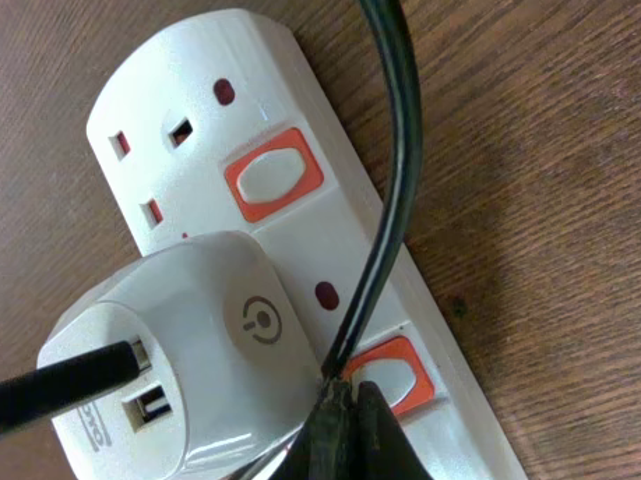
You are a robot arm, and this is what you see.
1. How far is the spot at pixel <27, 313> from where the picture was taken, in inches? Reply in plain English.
That's 9.2 in.
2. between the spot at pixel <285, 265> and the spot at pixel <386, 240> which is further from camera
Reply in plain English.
That's the spot at pixel <285, 265>.
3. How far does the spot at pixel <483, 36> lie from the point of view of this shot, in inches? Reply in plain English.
4.1 in or so.
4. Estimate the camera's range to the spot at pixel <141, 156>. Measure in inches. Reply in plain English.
It's roughly 5.2 in from the lens.
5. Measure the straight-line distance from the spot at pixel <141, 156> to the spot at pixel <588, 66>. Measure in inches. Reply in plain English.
approx 4.6 in
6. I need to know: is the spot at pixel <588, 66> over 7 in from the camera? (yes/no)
no
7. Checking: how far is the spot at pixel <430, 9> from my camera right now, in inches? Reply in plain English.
Around 4.3 in.
